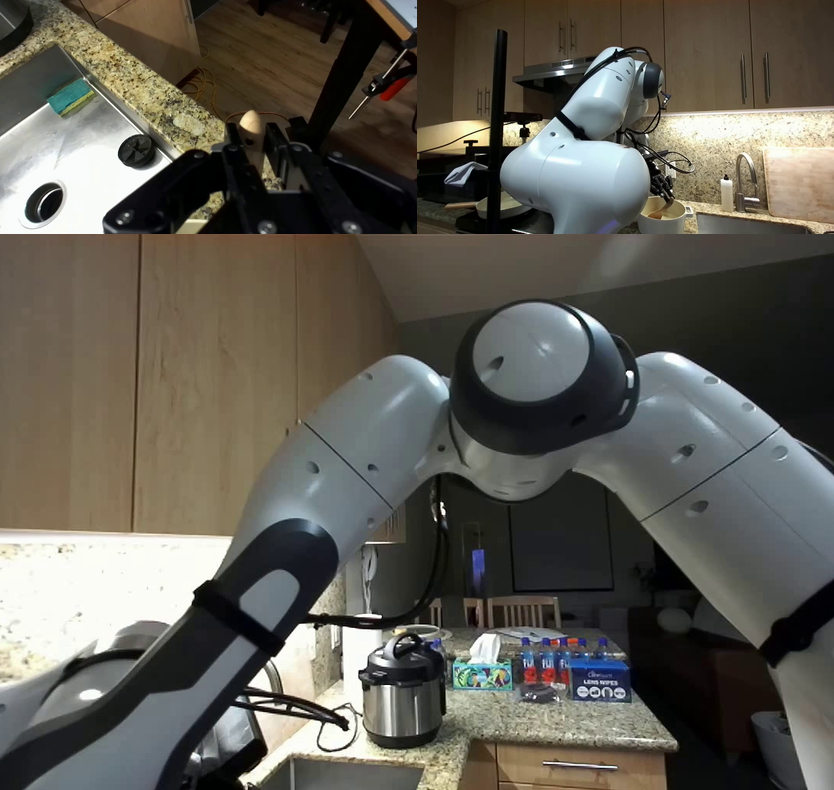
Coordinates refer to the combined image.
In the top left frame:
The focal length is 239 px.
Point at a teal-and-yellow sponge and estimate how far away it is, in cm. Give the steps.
Location: (69, 97)
Endpoints: (52, 108), (86, 85)
Apparent size = √((86 - 52)² + (108 - 85)²) = 41 px
Physical size ≈ 11.3 cm
Distance = focal length · physical size / apparent size = 239 · 11.3 / 41 = 65.9 cm
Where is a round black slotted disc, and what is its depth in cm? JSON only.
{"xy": [136, 151], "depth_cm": 56.7}
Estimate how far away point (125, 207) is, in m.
0.09
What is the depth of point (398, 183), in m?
0.10
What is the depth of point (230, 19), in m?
1.89
